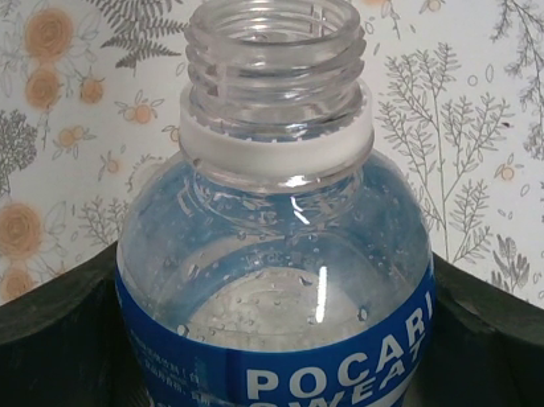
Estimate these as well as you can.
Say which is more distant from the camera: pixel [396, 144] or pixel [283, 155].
pixel [396, 144]

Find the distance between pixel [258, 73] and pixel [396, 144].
28.0 cm

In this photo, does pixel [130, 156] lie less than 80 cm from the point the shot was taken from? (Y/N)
Y

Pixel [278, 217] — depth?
8.2 cm

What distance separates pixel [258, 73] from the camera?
6.7 cm

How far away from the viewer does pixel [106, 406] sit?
9.5 cm

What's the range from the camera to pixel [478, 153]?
32.6 cm

